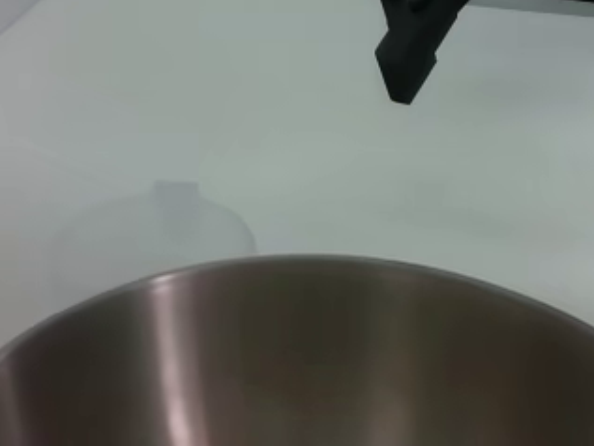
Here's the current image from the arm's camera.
bowl position in the image: <373, 424>
